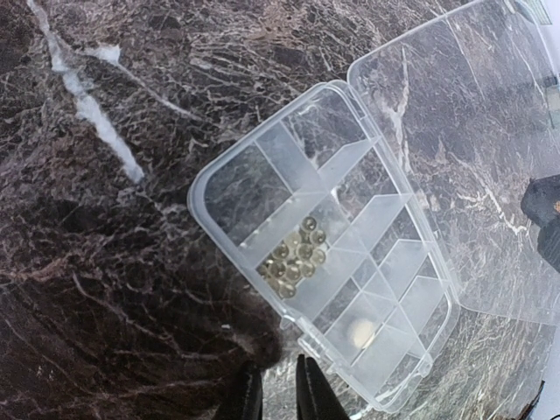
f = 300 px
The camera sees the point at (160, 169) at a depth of 3.3 in.
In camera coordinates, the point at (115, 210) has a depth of 3.0 in.
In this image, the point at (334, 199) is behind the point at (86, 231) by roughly 1.5 in.
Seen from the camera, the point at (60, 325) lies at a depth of 2.7 in.
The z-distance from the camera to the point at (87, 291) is 2.9 in.
